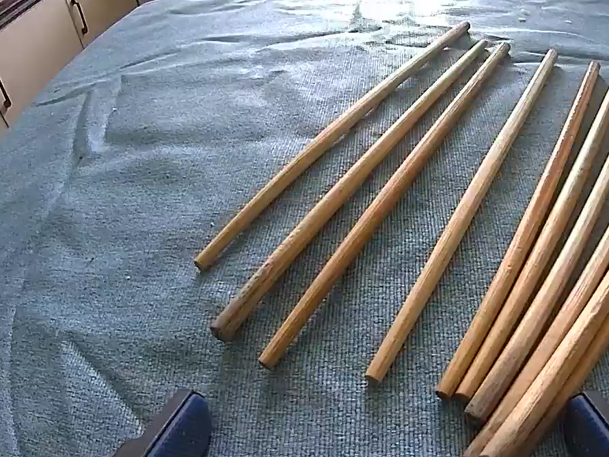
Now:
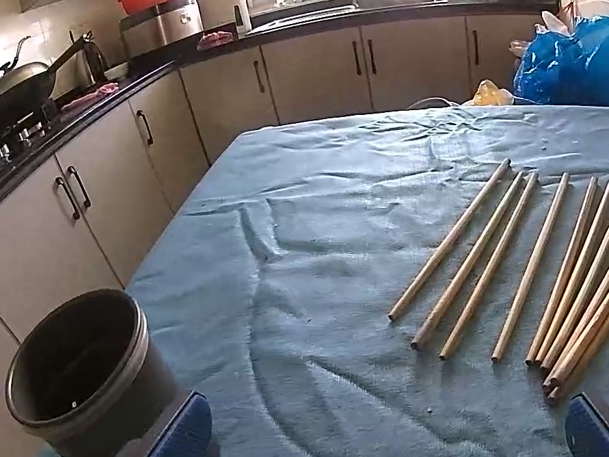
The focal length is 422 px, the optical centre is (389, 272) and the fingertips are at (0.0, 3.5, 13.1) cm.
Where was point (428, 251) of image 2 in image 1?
[304, 142]
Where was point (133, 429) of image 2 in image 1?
out of view
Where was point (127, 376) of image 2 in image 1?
out of view
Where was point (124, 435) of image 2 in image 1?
out of view
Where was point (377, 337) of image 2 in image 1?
[169, 302]
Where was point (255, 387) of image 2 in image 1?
[8, 375]
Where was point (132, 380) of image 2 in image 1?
out of view
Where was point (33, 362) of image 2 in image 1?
out of view
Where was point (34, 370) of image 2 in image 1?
out of view
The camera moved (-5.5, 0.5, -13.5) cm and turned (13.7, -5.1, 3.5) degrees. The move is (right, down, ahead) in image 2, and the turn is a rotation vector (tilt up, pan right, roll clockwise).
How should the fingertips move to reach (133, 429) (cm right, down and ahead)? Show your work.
Match in image 1: out of view, so can't triangulate
Estimated depth: about 14.3 cm
Right of the camera: about -10.7 cm
Down from the camera: about 6.5 cm
From the fingertips = (right, down, depth) - fingertips = (-10.7, 6.5, 14.3) - (0.0, 3.5, 13.1) = (-10.7, 3.0, 1.2) cm
If I closed now, would that point be between the fingertips? no
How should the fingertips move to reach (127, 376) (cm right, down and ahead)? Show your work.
Match in image 1: out of view, so can't triangulate
Estimated depth: about 13.7 cm
Right of the camera: about -10.2 cm
Down from the camera: about 4.0 cm
From the fingertips = (right, down, depth) - fingertips = (-10.2, 4.0, 13.7) - (0.0, 3.5, 13.1) = (-10.2, 0.5, 0.6) cm
If I closed now, would that point be between the fingertips? no
